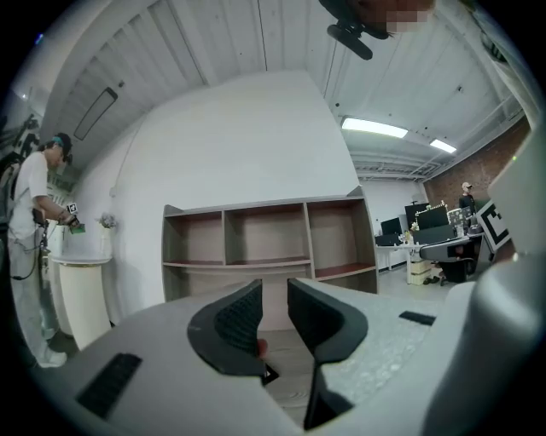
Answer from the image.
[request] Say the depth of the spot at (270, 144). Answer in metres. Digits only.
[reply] 0.696
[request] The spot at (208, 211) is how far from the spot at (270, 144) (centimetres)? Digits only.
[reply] 51.5
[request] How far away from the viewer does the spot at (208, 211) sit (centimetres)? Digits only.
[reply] 48.2
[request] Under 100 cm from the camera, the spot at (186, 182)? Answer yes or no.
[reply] yes
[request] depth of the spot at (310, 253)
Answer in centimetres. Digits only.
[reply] 42.6
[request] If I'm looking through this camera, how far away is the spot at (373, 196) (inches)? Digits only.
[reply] 129.7
